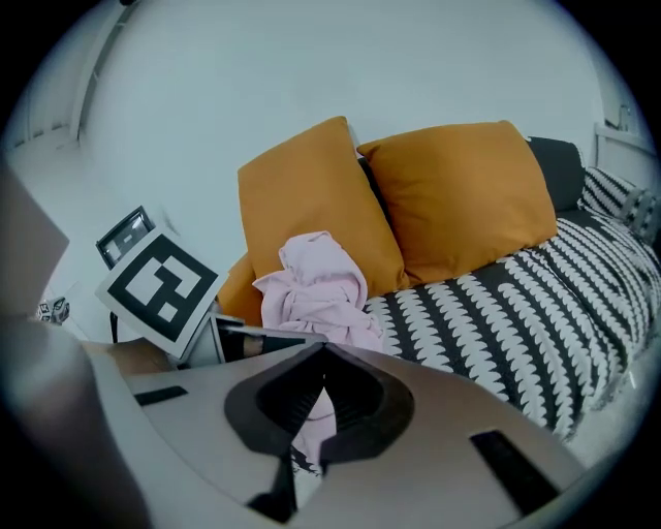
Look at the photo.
<question>Is it the case that pixel 326,299 is closer to the camera than the orange cushion at 310,196? Reply YES or NO.</question>
<answer>YES</answer>
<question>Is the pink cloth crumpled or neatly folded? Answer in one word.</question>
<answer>Crumpled</answer>
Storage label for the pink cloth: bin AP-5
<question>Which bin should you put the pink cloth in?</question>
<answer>Bin AP-5</answer>
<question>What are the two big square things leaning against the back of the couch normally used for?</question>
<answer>Resting or leaning on comfortably</answer>
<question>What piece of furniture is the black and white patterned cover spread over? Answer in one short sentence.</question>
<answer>It is spread over a sofa.</answer>
